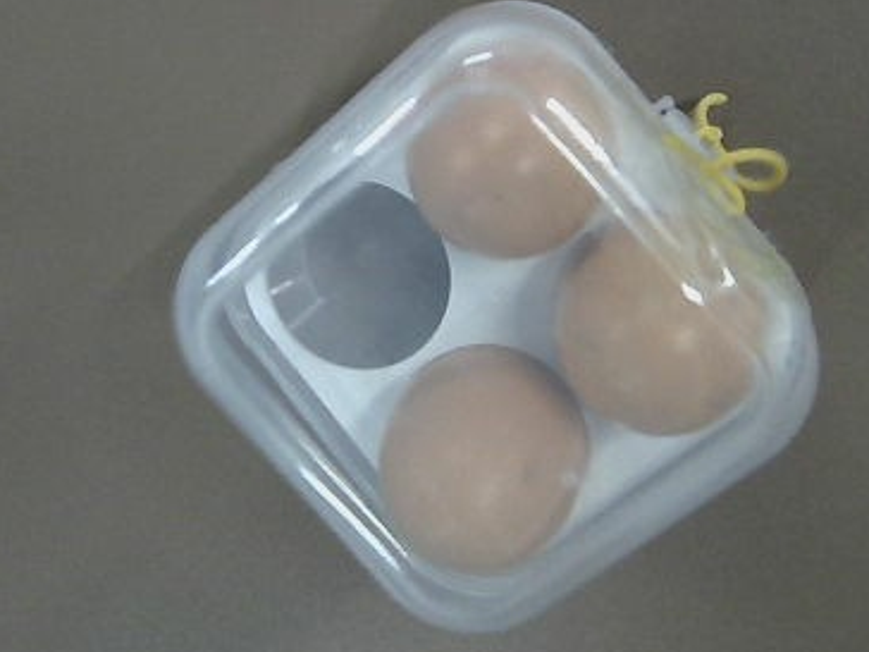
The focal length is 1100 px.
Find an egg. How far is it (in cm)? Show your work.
Pixel: (483, 459)
Endpoints: (432, 560), (532, 359)
Apparent size = √((532 - 432)² + (560 - 359)²) = 225 px
Actual size ≈ 4.5 cm
Distance = focal length × actual size / apparent size = 1100 × 4.5 / 225 = 22.0 cm
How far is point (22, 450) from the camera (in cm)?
30.9
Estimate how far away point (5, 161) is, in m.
0.30
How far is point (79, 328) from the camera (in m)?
0.30
